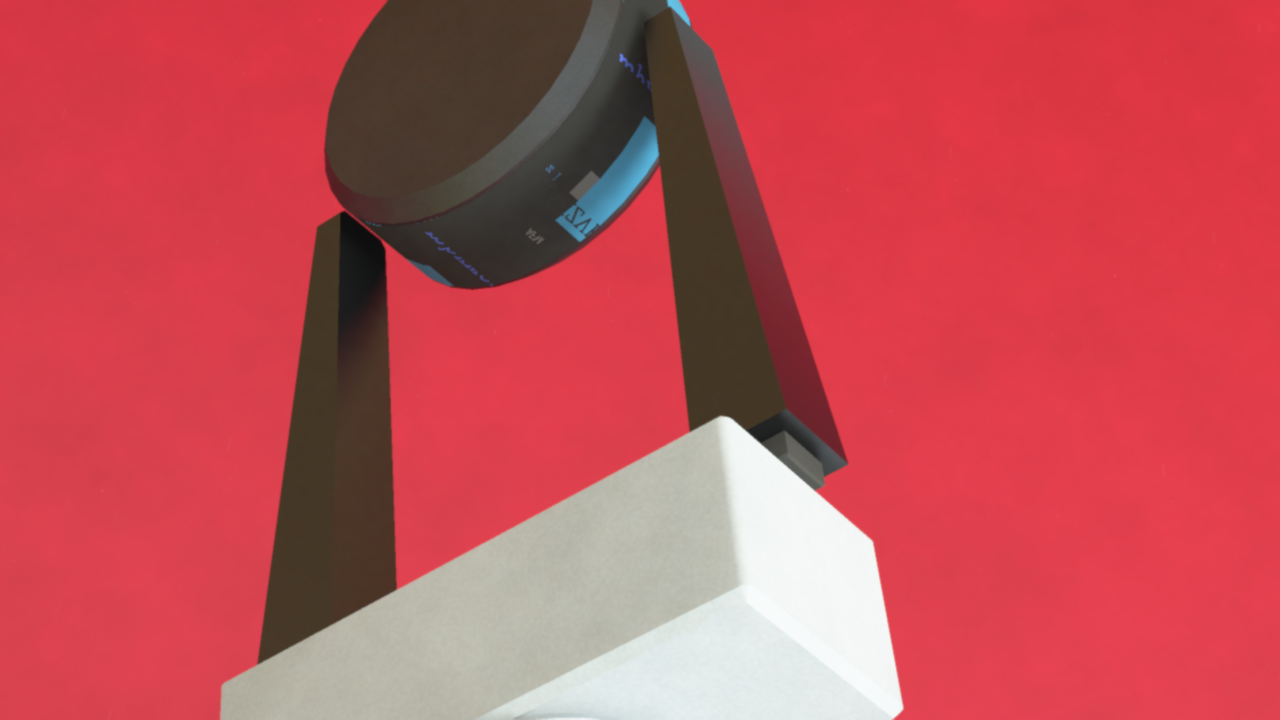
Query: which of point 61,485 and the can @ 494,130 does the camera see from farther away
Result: point 61,485
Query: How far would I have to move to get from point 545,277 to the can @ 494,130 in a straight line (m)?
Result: 0.82 meters
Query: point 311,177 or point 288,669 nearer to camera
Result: point 288,669
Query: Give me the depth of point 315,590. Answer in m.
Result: 0.49 meters
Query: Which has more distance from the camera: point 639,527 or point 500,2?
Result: point 500,2
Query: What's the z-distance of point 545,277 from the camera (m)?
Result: 1.34 meters
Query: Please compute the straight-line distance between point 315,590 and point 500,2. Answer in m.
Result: 0.14 meters
